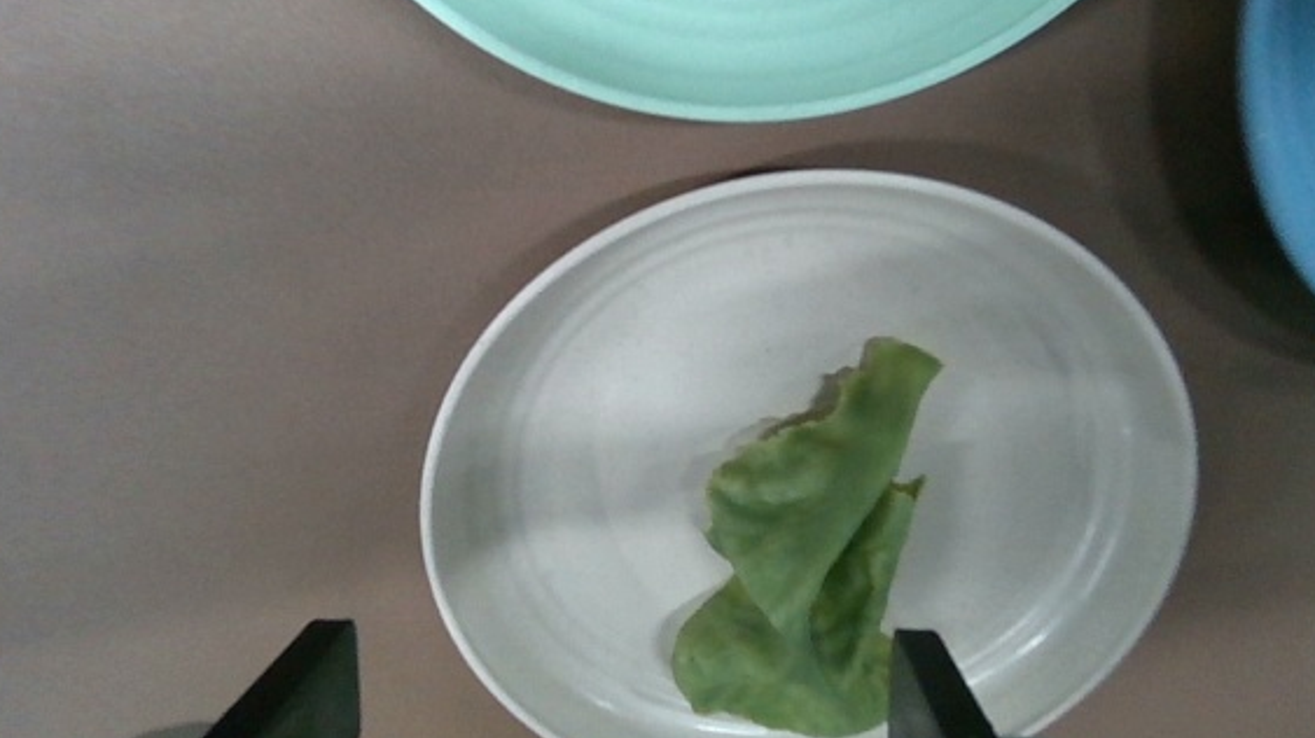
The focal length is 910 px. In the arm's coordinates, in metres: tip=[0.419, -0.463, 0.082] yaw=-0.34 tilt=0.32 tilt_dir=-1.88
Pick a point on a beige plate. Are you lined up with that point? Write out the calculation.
Beige plate: pixel (533, 463)
Spot straight below the gripper: (638, 437)
Gap right in the image ≈ -0.028 m
Gap up in the image ≈ -0.007 m
Image right, in the arm's axes = (cos(yaw), sin(yaw)) = (cos(-0.34), sin(-0.34)) = (0.943, -0.333)
Image up, in the arm's axes = (-sin(yaw), cos(yaw)) = (0.333, 0.943)
Move = gap right × image right + gap up × image up = -0.028 × (0.943, -0.333) + (-0.007) × (0.333, 0.943) = (-0.029, 0.003) m
Goal = tip + move = (0.419, -0.463) + (-0.029, 0.003) = (0.390, -0.460) m
Length of the move = √((-0.029)² + 0.003²) = 0.029 m
Lined up (within 0.02 m)? 0.029 ≥ 0.02, so no
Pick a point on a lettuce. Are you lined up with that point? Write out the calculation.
Lettuce: pixel (818, 568)
Spot straight below the gripper: (638, 437)
Gap right in the image ≈ 0.042 m
Gap up in the image ≈ -0.014 m
Image right, in the arm's axes = (cos(yaw), sin(yaw)) = (cos(-0.34), sin(-0.34)) = (0.943, -0.333)
Image up, in the arm's axes = (-sin(yaw), cos(yaw)) = (0.333, 0.943)
Move = gap right × image right + gap up × image up = 0.042 × (0.943, -0.333) + (-0.014) × (0.333, 0.943) = (0.035, -0.027) m
Goal = tip + move = (0.419, -0.463) + (0.035, -0.027) = (0.454, -0.490) m
Length of the move = √(0.035² + (-0.027)²) = 0.044 m
Lined up (within 0.02 m)? 0.044 ≥ 0.02, so no
